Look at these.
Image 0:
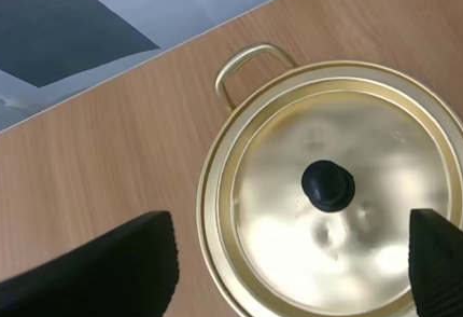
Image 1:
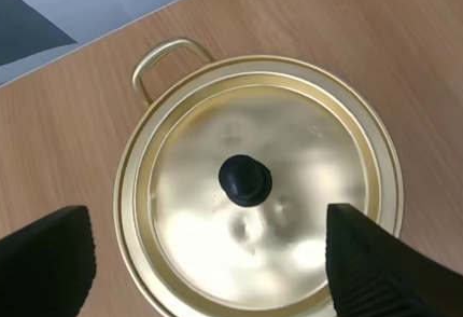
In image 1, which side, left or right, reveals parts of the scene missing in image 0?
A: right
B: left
A
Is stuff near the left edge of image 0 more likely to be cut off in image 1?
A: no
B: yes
B
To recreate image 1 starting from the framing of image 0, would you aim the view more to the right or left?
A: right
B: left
A
